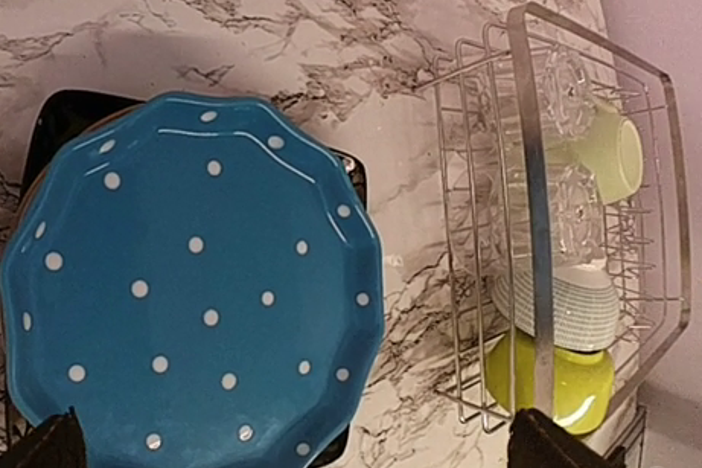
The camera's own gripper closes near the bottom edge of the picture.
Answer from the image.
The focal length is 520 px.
Give the horizontal offset in the image from the fingertips to the blue plate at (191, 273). In centimeters, please. Number only. Count left as positive.
4.7

depth from camera for the blue plate
In centimeters, please. Number only.
23.0

distance left right from fingers to the small white bowl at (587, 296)? In centimeters, please. Number only. Positive means left.
-20.9

remaining gripper advance to the small white bowl? In centimeters, please. Number only.
19.5

